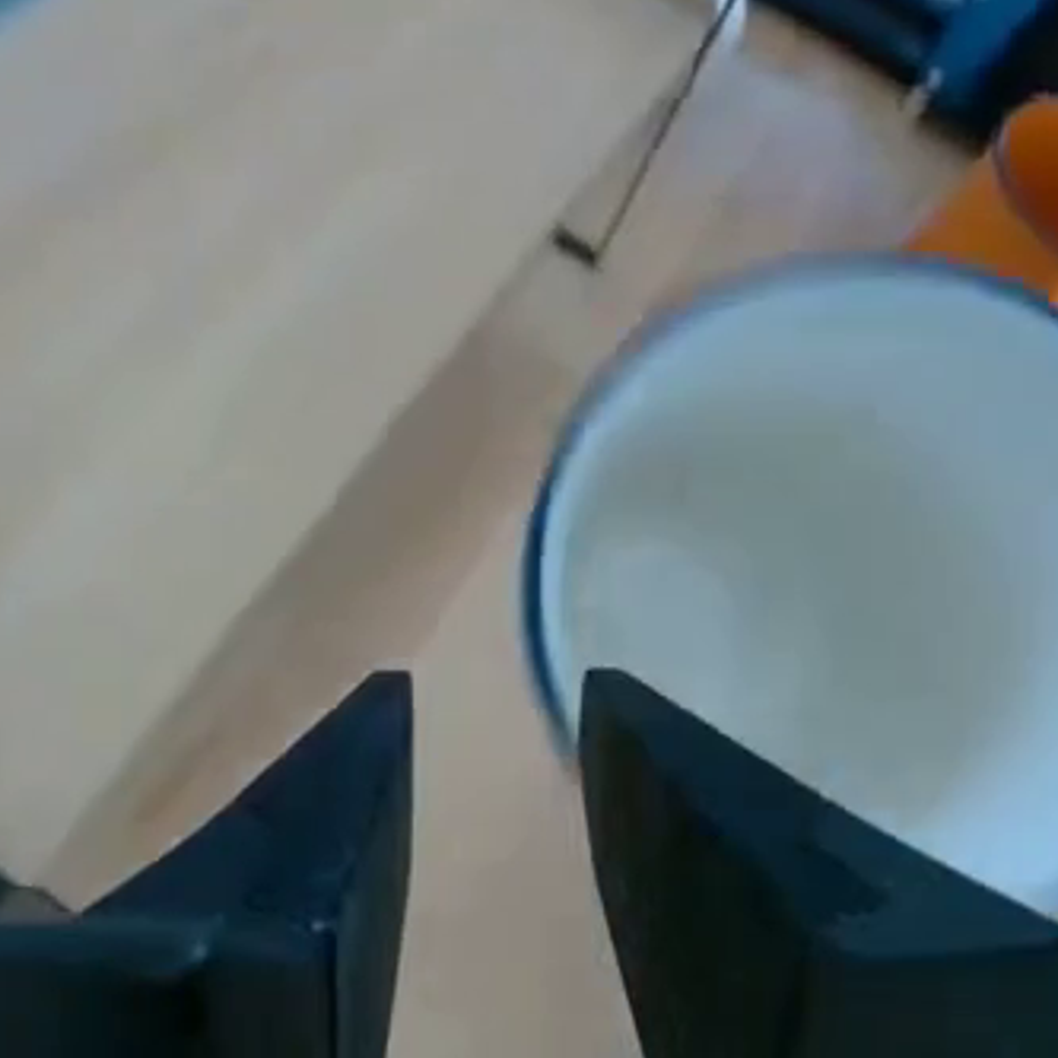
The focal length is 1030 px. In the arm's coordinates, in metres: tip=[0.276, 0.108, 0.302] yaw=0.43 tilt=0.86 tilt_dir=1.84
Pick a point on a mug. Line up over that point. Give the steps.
Mug: pixel (891, 538)
Where the gripper would land: (325, 921)
Offset right in the picture ≈ 0.055 m
Offset up in the picture ≈ 0.027 m
Picture right, in the arm's axes = (cos(yaw), sin(yaw)) = (cos(0.43), sin(0.43)) = (0.909, 0.417)
Picture up, in the arm's axes = (-sin(yaw), cos(yaw)) = (-0.417, 0.909)
Move = offset right × picture right + offset up × picture up = 0.055 × (0.909, 0.417) + 0.027 × (-0.417, 0.909) = (0.039, 0.047) m
Goal = tip + move = (0.276, 0.108) + (0.039, 0.047) = (0.315, 0.155) m
Distance to move = √(0.039² + 0.047²) = 0.061 m
Already lined up (within 0.02 m)? 0.061 ≥ 0.02, so no
